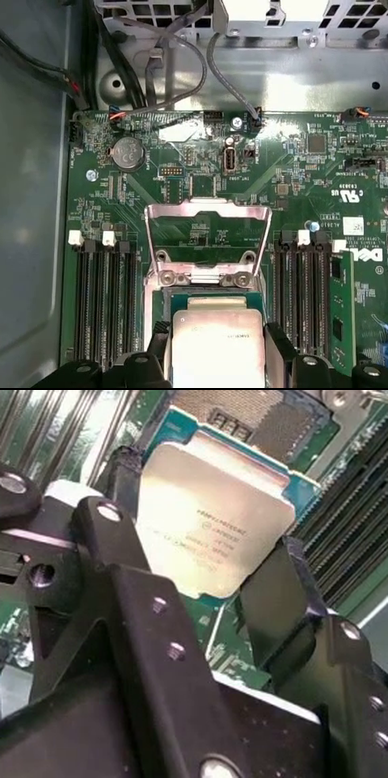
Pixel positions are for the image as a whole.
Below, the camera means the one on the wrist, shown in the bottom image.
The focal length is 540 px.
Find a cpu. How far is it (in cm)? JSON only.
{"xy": [212, 530], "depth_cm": 15.0}
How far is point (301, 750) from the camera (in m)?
0.09
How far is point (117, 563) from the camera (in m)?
0.10
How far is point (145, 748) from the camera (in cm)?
6.6
